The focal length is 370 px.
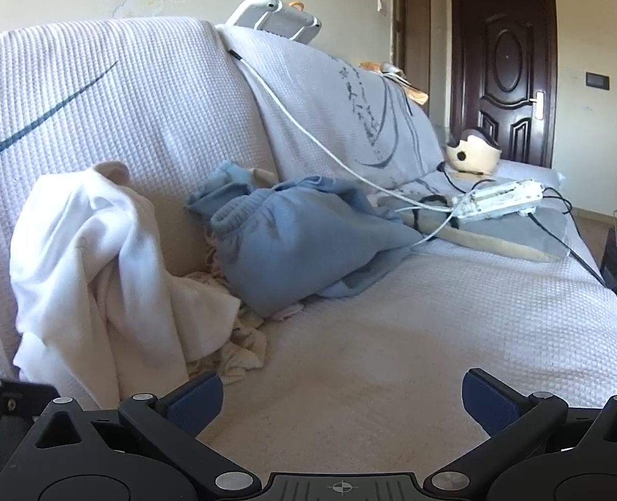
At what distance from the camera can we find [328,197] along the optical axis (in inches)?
19.91

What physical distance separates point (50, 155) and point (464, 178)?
1.399m

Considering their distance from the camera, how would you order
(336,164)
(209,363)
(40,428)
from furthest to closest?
(336,164)
(209,363)
(40,428)

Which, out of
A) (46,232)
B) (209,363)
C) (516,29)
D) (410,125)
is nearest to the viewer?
(46,232)

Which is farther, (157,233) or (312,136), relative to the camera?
(312,136)

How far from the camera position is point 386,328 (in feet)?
1.303

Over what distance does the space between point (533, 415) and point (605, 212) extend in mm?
3523

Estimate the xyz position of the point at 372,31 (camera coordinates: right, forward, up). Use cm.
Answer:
(30.8, 169.9, 117.3)

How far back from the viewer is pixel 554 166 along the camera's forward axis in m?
2.694

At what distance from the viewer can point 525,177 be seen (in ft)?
4.952

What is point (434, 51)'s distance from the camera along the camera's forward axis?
2.605m

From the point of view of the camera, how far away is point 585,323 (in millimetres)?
350

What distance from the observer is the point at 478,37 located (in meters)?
2.758

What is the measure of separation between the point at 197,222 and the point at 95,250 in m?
0.220

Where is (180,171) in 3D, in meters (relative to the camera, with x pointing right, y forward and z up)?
(-0.186, 0.508, 0.117)

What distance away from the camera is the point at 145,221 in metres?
0.303

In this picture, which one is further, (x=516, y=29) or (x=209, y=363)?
(x=516, y=29)

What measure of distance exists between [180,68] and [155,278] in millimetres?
427

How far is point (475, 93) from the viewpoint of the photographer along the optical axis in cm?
298.1

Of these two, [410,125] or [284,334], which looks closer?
[284,334]

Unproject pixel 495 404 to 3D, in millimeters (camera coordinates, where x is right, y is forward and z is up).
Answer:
(55, 93, -45)

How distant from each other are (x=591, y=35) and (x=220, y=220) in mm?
3531

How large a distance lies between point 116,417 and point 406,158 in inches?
50.27
